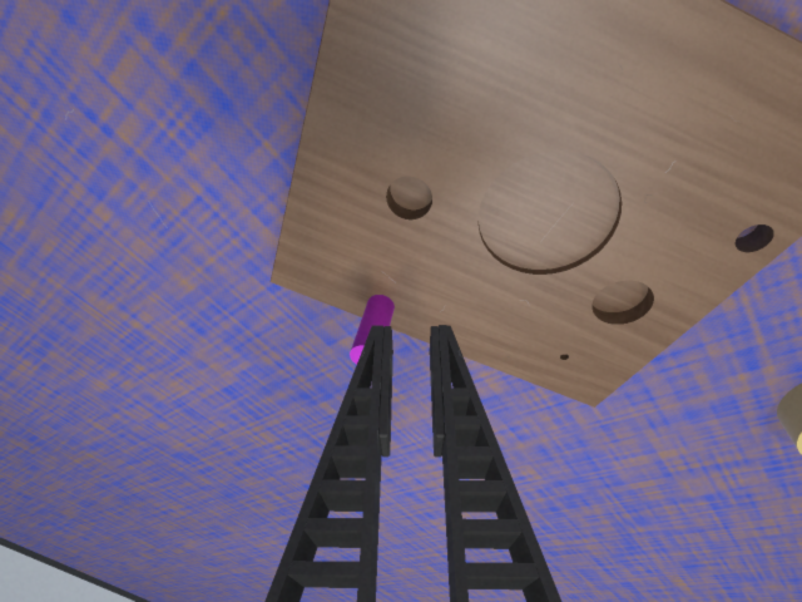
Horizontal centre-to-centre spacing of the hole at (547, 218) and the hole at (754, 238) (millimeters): 76 mm
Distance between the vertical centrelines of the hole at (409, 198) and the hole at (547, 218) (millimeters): 55 mm
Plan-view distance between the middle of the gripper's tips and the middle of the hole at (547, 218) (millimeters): 47 mm
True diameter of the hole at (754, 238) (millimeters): 12 mm
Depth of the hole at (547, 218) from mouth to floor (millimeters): 4 mm
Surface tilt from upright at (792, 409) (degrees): 0 degrees
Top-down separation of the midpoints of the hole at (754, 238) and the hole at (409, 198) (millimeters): 131 mm
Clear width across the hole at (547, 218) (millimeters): 53 mm
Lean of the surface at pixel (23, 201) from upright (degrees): 90 degrees
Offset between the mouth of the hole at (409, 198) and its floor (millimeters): 9 mm
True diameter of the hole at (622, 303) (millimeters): 25 mm
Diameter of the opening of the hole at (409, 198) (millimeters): 19 mm
